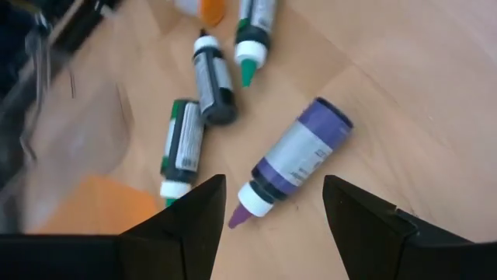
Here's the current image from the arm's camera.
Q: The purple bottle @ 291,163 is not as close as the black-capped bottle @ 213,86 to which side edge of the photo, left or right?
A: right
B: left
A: B
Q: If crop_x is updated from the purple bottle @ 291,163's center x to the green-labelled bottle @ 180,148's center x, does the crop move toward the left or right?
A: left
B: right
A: A
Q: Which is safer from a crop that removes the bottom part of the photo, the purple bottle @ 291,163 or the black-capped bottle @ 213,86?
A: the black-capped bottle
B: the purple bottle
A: A
